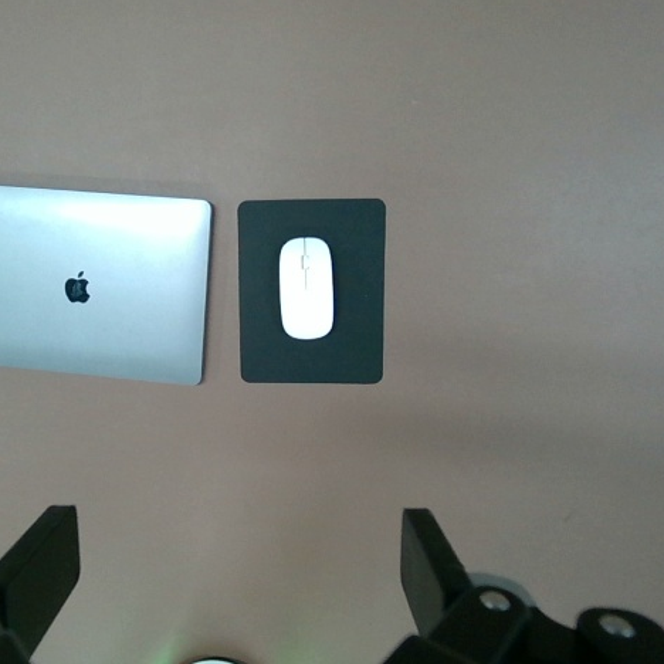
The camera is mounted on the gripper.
What is the true length of the white mouse, not its size in pixels? (in mm) Return JSON.
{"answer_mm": 113}
How wide do my fingers need to spread to hold the white mouse? (in mm) Return JSON.
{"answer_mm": 57}
What is the Euclidean distance between the laptop located at 78,281 and the white mouse located at 305,260? (in mm) Return JSON.
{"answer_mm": 263}
How far away does the laptop sit from the point where this was shot? (in mm) Return JSON.
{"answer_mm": 634}
Along the viewing direction, how far away is the white mouse? (in mm) Return JSON.
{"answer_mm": 601}
